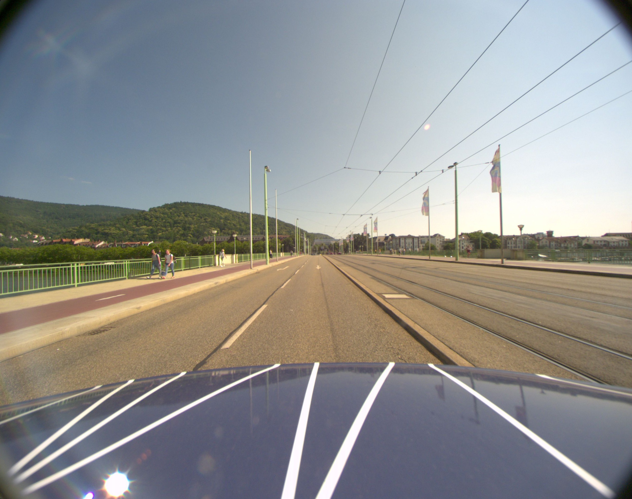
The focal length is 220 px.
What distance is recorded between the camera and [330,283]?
1095 cm

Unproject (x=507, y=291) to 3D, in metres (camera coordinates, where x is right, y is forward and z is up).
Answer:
(6.61, 7.73, -1.39)

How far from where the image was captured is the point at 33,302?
7.21m

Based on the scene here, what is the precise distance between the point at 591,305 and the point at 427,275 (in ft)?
22.6

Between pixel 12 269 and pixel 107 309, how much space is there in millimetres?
4566

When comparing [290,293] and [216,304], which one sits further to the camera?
[290,293]

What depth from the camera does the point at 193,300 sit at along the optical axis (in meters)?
8.16

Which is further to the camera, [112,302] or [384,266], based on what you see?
[384,266]

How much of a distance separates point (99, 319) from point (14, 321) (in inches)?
74.7

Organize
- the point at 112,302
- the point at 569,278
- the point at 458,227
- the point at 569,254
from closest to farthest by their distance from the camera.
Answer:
the point at 112,302
the point at 569,278
the point at 569,254
the point at 458,227

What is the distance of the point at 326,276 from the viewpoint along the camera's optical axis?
14.1 meters

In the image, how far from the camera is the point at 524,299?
663cm

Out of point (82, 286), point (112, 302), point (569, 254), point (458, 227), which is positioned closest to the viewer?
point (112, 302)

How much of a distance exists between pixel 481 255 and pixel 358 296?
26.6 meters

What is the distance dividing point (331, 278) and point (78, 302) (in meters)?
10.3

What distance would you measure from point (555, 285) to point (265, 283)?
13041 mm

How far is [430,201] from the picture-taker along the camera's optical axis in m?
30.3

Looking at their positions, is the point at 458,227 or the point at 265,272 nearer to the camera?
the point at 265,272

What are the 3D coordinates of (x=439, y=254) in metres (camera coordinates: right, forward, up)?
(20.11, 36.61, -0.38)

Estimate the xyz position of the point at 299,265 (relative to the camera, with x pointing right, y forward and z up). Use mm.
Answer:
(-2011, 24868, -1536)

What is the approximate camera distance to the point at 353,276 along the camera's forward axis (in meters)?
12.5

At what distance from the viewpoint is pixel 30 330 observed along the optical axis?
4635 mm

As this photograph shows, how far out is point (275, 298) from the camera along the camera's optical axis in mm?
8001
